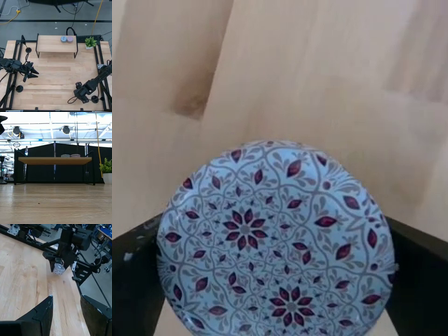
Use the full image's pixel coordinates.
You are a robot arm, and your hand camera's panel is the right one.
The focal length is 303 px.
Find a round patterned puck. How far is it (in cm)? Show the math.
Position in the image: (277, 237)
Edges: (157, 238), (391, 238)
Apparent size = 391 − 157 = 234 px
Physical size ≈ 6.1 cm
Depth = focal length × physical size / apparent size = 303 × 6.1 / 234 = 7.9 cm
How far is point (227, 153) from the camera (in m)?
0.079
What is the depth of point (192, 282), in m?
0.083
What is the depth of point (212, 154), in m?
0.137
